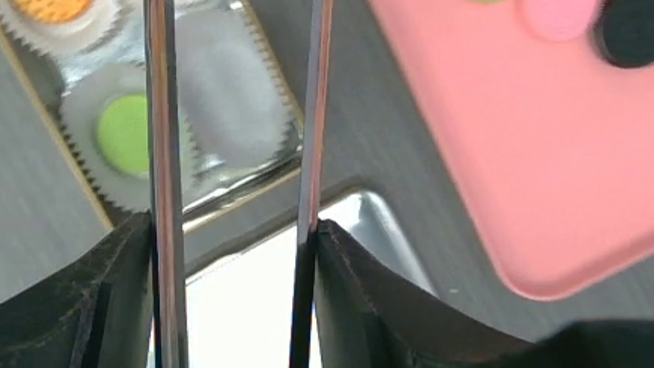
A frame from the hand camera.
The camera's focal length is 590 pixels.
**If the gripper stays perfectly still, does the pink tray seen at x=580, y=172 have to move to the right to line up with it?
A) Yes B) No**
B

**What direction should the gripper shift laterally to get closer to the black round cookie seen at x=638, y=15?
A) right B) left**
A

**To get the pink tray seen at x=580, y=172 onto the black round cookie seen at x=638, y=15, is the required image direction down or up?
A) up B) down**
A

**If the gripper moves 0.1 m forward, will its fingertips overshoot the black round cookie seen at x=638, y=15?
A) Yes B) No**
B

